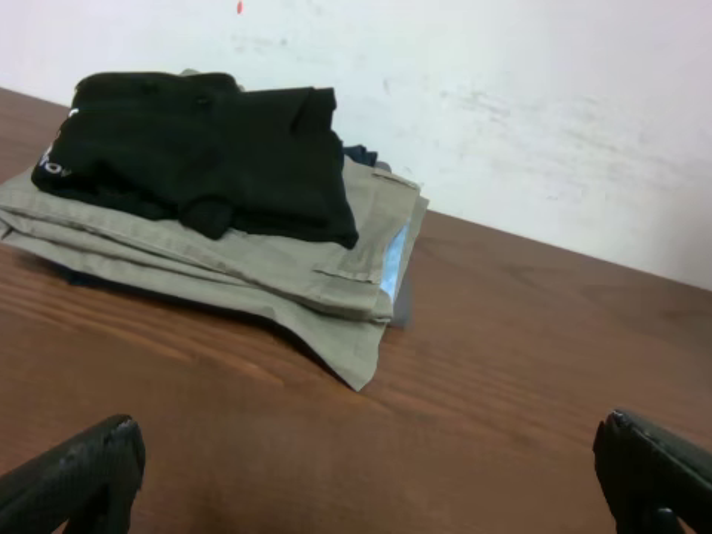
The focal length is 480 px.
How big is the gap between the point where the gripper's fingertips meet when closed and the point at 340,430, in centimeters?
21.3

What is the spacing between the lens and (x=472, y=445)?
1.025ft

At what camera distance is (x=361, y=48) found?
514 millimetres

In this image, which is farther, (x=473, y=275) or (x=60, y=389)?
(x=473, y=275)

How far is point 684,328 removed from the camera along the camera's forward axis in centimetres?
52.5

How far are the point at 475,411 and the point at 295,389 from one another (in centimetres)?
12.8

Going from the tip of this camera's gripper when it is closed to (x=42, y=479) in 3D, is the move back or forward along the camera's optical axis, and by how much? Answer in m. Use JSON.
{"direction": "back", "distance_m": 0.027}

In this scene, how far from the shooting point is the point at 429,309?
42.9 centimetres

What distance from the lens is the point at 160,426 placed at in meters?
0.270

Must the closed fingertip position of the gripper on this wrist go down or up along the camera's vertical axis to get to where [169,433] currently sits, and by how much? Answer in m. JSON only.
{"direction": "down", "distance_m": 0.058}

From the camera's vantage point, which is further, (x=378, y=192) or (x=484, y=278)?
(x=484, y=278)

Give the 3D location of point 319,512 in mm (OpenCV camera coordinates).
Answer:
(-19, 128, 251)

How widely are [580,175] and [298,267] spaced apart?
0.397 meters

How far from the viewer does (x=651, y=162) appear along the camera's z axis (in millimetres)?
549

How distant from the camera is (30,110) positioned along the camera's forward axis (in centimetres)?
56.3

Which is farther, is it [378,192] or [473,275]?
[473,275]

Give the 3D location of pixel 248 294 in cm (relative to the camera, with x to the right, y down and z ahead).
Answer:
(-7.1, 1.8, 32.1)

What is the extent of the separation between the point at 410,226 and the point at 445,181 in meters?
0.176

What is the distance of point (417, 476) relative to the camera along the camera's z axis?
0.283 metres

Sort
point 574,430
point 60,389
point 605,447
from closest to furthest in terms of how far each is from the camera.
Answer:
1. point 605,447
2. point 60,389
3. point 574,430

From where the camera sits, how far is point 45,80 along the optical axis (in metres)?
0.586

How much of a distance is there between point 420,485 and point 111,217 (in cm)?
25.2

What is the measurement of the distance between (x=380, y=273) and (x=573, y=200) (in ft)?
1.140

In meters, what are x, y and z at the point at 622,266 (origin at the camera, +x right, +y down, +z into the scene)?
(0.354, -0.001, 0.625)

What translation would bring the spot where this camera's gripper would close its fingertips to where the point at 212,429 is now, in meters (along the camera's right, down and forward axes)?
(-0.083, 0.058, 0.181)

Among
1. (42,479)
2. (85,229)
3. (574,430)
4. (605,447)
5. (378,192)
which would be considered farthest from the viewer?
(378,192)

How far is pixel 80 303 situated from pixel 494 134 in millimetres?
446
